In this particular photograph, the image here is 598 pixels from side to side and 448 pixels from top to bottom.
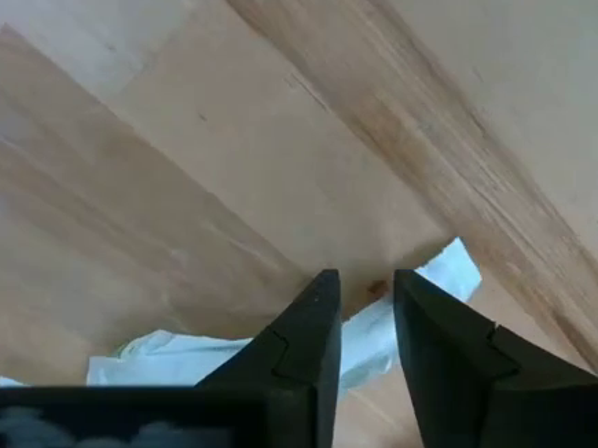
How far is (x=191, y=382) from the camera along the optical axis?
4.34 inches

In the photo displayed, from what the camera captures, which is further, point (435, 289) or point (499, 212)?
point (499, 212)

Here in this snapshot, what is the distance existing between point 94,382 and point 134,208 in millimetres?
43

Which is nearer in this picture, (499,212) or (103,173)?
(103,173)

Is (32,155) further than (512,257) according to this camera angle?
No

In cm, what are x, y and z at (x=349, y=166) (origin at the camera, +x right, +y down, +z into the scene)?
(1.2, -1.3, 10.2)

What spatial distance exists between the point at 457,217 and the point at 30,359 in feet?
0.342

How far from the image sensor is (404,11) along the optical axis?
0.302ft

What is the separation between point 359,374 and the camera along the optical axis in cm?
12.2

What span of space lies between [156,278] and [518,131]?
0.306 feet

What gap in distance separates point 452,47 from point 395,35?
0.047 feet

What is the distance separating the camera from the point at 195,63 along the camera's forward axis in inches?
3.47

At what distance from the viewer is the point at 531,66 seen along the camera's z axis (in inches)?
4.00

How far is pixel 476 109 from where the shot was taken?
0.103 metres

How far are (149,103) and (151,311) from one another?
1.81 inches

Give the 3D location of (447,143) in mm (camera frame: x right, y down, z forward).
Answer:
(36, -19, 104)

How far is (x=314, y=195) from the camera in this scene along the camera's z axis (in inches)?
4.02

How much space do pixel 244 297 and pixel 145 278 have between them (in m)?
0.022

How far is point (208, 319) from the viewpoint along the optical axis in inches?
4.24

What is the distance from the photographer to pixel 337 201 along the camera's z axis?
0.104 meters

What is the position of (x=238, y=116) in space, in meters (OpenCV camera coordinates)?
(-0.012, -0.022, 0.093)
